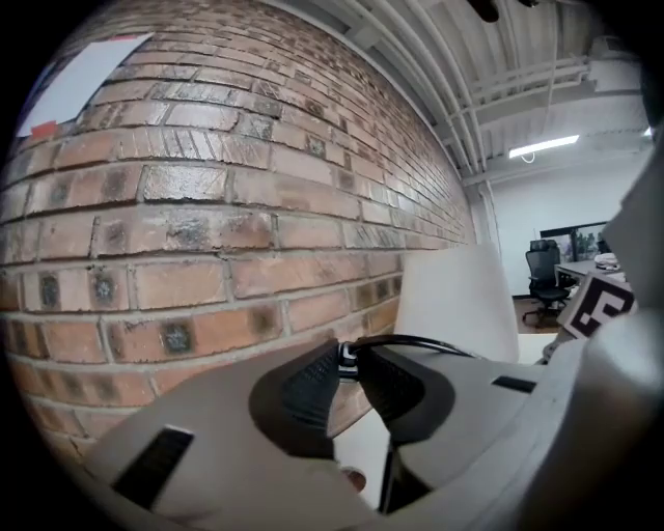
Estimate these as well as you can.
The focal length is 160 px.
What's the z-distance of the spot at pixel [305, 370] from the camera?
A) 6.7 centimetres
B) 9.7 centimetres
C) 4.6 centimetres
A)
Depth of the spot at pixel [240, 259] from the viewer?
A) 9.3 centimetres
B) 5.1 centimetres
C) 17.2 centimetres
C)
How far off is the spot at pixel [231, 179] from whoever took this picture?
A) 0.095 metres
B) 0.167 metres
B)
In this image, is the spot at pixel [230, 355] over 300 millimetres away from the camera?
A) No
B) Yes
A)
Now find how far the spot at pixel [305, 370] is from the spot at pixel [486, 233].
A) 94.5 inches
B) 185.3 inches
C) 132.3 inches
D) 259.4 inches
C)
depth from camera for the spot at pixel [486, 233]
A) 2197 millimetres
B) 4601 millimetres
A)
